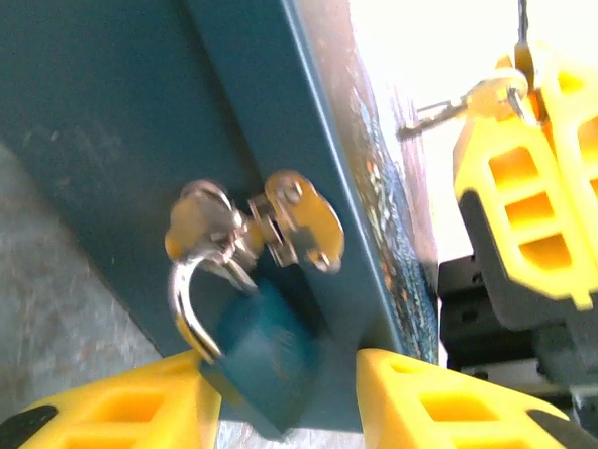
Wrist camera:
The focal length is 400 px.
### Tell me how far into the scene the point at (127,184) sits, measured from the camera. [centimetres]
Approx. 8.6 centimetres.

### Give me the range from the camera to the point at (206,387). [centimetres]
Approx. 7.9 centimetres.

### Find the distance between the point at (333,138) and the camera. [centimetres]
Approx. 7.2 centimetres.

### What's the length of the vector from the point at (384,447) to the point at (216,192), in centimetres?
Approx. 5.8 centimetres.

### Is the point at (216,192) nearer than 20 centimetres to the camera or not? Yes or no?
Yes.

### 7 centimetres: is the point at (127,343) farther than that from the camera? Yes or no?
Yes.

